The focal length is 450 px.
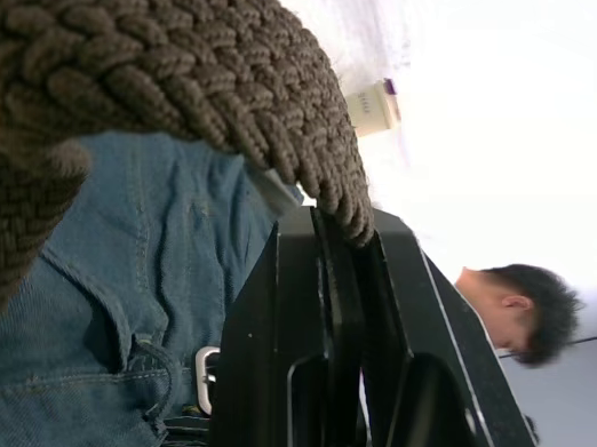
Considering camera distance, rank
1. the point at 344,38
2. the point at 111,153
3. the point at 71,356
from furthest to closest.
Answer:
the point at 344,38 > the point at 111,153 > the point at 71,356

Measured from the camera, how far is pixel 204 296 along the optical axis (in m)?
0.292

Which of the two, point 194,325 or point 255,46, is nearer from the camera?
point 255,46

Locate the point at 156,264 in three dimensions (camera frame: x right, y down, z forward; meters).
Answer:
(-0.080, 0.023, 0.254)

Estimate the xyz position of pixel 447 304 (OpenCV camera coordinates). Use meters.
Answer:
(0.022, 0.012, 0.066)

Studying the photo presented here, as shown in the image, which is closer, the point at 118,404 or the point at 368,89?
the point at 118,404

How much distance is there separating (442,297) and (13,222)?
93 millimetres

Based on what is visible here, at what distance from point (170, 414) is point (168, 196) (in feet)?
0.421

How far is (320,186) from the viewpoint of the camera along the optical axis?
0.213ft

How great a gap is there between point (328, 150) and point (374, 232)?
1.7 cm

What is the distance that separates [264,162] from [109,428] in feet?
0.562

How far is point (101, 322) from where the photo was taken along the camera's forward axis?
0.653 feet

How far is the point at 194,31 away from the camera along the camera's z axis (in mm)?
60

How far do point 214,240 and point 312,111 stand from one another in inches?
10.48

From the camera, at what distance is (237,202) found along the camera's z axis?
14.95 inches

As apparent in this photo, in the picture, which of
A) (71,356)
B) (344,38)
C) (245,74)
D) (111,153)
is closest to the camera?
(245,74)

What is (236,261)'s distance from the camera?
0.352 metres

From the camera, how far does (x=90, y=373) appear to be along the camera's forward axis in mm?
185

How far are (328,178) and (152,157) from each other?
238 mm

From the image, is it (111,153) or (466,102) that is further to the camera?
(466,102)

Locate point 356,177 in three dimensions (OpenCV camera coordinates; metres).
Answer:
(0.009, -0.007, 0.071)

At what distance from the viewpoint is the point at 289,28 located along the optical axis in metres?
0.069

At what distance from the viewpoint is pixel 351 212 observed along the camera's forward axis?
6.8 centimetres
